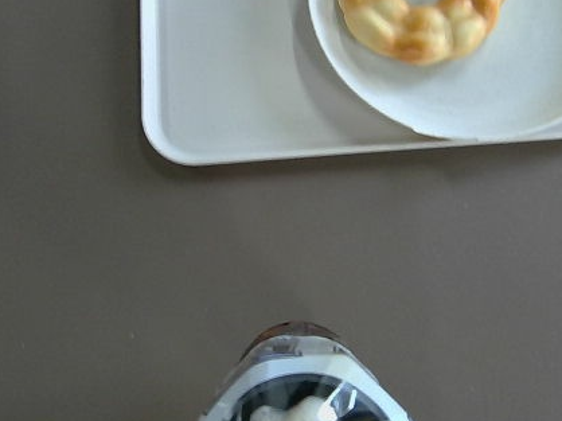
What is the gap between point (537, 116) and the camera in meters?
0.377

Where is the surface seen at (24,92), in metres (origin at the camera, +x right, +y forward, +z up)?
(-0.176, 0.415, 0.081)

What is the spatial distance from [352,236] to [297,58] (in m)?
0.122

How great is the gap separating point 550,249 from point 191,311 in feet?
0.718

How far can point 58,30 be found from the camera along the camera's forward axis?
0.420 metres

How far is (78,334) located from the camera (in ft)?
1.278

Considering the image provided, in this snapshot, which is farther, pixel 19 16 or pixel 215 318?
pixel 19 16

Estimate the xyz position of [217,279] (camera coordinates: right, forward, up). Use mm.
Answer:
(-40, 389, -43)

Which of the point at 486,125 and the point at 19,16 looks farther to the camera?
the point at 19,16

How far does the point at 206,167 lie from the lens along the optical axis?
400 mm

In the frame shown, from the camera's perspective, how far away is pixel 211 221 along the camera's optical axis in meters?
0.395

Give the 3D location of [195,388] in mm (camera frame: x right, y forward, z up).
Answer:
(-52, 381, -107)

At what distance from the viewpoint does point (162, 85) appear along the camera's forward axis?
407 millimetres

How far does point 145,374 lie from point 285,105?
0.189m

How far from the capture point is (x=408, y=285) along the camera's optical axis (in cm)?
38.1

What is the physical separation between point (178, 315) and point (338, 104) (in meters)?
0.167

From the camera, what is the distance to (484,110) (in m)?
0.388

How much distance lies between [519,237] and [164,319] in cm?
22.1

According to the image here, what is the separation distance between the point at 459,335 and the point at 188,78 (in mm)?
233

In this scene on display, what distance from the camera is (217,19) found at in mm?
413
